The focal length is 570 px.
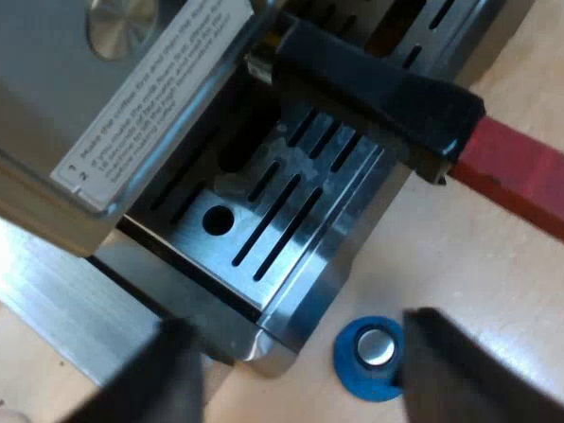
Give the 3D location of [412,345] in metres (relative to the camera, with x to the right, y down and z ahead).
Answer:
(0.025, 0.026, 0.111)

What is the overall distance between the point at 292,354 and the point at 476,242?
0.138m

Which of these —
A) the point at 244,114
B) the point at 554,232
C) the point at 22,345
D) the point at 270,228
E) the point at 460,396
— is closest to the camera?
the point at 460,396

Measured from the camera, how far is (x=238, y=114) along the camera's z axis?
0.363 metres

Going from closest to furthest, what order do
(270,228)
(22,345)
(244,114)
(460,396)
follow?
(460,396) → (270,228) → (244,114) → (22,345)

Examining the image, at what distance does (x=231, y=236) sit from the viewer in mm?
336

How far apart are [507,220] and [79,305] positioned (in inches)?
10.72

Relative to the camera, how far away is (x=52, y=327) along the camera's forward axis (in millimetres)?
342

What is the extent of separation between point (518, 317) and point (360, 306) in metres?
0.096

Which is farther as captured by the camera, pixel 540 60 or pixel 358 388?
pixel 540 60

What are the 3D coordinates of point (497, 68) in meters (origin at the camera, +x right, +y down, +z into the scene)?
(0.151, -0.100, 0.407)

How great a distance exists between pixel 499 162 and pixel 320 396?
0.718 feet

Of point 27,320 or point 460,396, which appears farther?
point 27,320

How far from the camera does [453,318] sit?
0.356 metres

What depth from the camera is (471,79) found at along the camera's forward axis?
1.229 ft

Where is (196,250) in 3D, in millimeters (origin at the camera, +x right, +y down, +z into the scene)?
(-50, 23, 337)

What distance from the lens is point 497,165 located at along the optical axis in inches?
7.20

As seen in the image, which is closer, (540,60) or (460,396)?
(460,396)

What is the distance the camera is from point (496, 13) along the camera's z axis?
0.361m

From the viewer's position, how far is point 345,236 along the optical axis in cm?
33.1

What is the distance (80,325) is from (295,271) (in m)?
0.131

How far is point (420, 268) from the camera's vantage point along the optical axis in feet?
1.212

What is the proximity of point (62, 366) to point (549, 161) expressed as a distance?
1.083 ft
